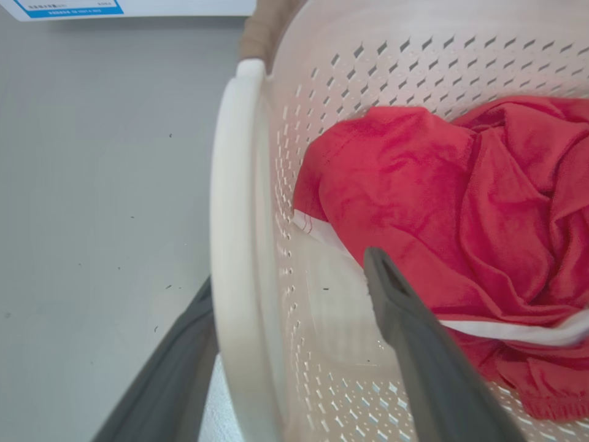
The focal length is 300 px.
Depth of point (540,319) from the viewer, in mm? 171
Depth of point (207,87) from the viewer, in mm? 269
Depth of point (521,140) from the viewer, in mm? 180
